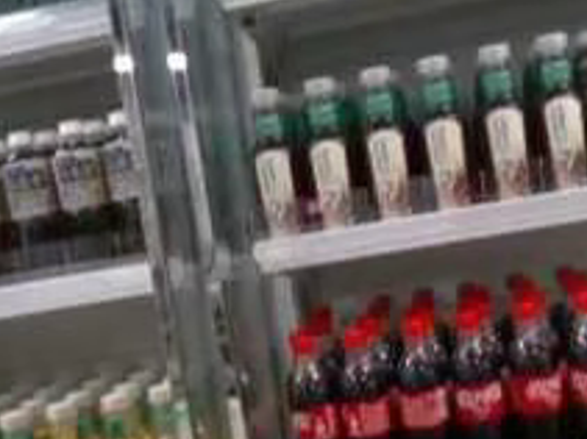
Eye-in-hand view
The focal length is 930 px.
- Measure pixel (582, 70) to pixel (418, 401), straight line. Report lengths in mm.
- 463 mm
- What depth does the camera see pixel (196, 359) at, in mm?
- 1071 mm
- Of the two, pixel (95, 240) and pixel (538, 384), which is closest to the camera?
- Pixel (538, 384)
- Report the depth value at pixel (485, 168). Report lengths in mm.
- 1182 mm
- Pixel (418, 401) — depth, in mm?
- 1133 mm
